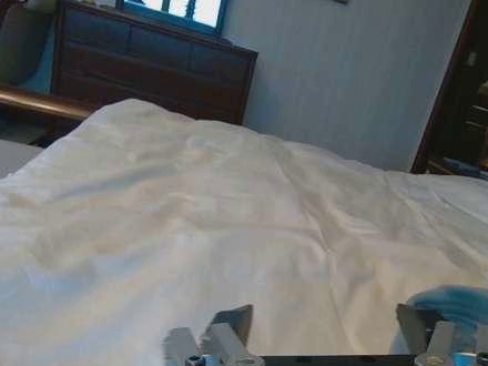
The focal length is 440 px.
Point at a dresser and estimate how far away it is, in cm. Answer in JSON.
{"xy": [115, 57], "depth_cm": 260.3}
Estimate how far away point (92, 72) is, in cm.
260.6
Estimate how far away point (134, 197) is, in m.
0.641
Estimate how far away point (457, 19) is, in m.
3.452
